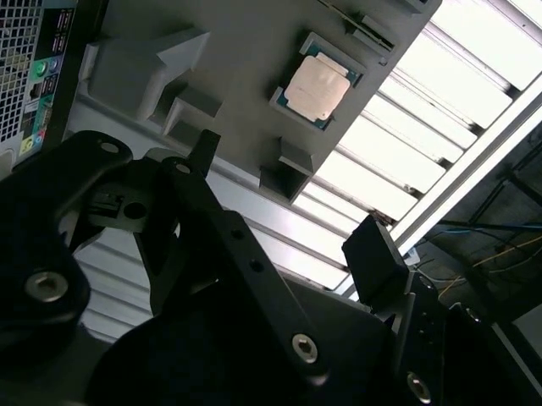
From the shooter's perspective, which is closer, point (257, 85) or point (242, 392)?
point (242, 392)

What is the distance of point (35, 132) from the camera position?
279 mm

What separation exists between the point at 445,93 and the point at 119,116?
0.29 metres

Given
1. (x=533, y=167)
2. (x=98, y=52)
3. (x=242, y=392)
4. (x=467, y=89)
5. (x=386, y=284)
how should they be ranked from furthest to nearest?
(x=533, y=167) > (x=467, y=89) > (x=98, y=52) > (x=386, y=284) > (x=242, y=392)

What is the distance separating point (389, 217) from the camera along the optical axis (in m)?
0.36

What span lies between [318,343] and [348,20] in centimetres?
26.0

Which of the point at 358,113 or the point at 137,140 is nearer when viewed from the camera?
the point at 358,113

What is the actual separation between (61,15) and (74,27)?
0.061 ft

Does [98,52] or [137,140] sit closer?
[98,52]

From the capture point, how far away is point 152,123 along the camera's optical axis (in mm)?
309

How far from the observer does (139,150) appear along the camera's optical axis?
32.3 cm

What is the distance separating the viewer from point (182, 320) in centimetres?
6.8

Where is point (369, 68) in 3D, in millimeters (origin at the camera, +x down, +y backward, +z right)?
(-109, -274, 82)

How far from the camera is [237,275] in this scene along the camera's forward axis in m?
0.07

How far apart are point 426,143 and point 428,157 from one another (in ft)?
0.05

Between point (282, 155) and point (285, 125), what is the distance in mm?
40

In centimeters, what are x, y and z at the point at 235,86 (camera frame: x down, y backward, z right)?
(-9.8, -28.4, -3.0)

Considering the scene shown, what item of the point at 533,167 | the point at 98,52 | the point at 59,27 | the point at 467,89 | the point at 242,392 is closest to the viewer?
the point at 242,392

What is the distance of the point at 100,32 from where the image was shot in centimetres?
26.5

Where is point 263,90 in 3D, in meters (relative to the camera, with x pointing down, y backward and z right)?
(-0.095, -0.285, -0.005)

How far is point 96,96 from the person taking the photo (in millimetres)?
153

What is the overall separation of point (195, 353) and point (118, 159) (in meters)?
0.06

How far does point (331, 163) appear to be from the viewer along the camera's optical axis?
0.33 meters
